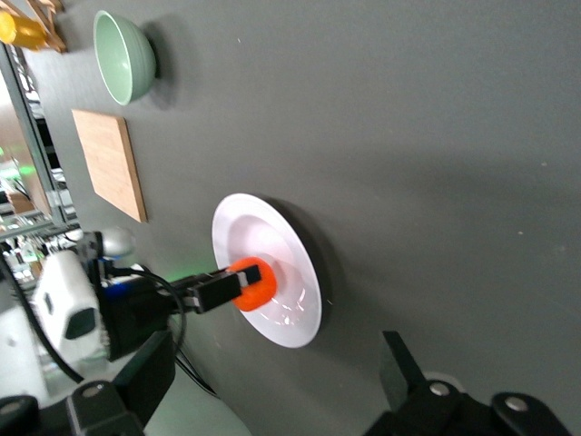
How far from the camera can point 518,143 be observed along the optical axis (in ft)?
0.790

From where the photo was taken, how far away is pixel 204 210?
0.596 m

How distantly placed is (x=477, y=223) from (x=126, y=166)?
0.719 meters

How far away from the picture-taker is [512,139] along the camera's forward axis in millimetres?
243

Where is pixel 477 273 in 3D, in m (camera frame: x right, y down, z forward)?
(0.153, 0.045, 0.290)

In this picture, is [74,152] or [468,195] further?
[74,152]

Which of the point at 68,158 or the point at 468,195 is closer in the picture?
the point at 468,195

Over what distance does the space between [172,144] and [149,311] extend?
338 millimetres

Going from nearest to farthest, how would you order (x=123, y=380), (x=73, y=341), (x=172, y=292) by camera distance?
1. (x=123, y=380)
2. (x=73, y=341)
3. (x=172, y=292)

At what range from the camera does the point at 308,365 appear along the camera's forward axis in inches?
20.30

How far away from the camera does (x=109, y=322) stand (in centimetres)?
32.8

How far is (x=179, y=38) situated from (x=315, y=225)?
33.2 centimetres

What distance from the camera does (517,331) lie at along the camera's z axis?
280mm

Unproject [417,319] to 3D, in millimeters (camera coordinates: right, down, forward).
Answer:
(123, 100, 348)

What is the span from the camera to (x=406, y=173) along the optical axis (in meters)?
0.308

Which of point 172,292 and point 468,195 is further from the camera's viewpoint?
point 172,292

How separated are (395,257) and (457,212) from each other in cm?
8.0

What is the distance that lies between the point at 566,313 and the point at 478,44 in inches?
7.95

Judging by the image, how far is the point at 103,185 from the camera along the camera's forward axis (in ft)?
3.119

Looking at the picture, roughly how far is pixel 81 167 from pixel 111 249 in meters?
0.926

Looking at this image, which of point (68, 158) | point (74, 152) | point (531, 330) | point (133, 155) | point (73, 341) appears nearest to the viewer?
point (531, 330)

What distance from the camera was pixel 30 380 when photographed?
0.271 metres

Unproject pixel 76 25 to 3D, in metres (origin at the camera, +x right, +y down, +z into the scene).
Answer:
(-0.472, -0.421, 0.758)
